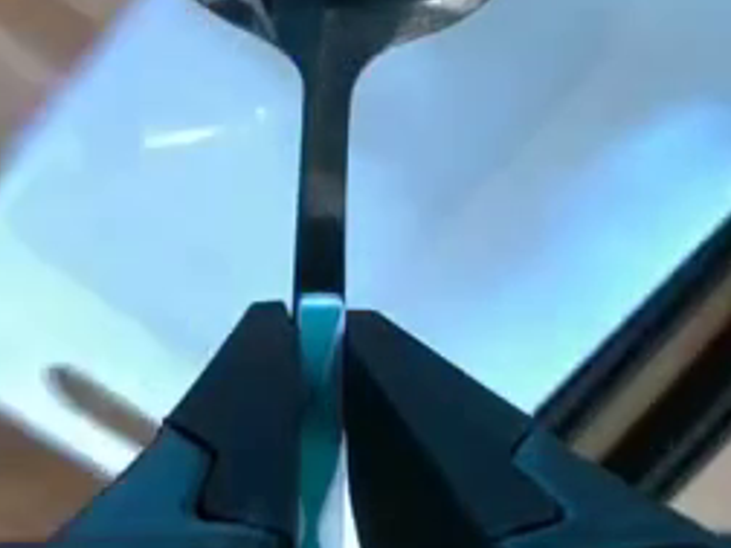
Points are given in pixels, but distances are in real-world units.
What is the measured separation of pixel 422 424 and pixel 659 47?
0.657ft

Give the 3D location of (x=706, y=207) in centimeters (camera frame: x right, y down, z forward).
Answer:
(8.5, -1.8, 25.1)

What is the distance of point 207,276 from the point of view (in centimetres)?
29.8

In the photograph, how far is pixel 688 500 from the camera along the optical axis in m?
0.40

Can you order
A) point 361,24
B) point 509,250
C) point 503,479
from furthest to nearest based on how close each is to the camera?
point 509,250 > point 361,24 > point 503,479

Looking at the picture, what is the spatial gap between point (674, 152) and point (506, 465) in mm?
198

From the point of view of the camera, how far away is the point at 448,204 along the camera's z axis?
27.9 centimetres

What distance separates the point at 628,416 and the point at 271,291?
14.5cm

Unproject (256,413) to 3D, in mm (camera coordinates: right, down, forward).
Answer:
(-9, 11, 77)

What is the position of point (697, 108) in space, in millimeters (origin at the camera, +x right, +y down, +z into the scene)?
(83, -43, 249)

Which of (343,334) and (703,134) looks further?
(703,134)

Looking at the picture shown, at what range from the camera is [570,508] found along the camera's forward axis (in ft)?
0.22

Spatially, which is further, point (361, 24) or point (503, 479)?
point (361, 24)

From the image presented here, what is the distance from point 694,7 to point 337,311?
17.8cm

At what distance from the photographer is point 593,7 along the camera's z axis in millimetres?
261

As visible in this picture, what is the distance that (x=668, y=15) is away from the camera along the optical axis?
0.25m

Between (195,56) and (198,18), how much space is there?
0.43 inches

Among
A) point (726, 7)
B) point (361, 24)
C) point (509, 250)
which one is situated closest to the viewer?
point (361, 24)

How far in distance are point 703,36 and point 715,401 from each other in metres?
0.17

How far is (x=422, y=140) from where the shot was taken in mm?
287

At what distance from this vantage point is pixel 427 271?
27.6 centimetres

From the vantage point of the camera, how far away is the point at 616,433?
365 mm
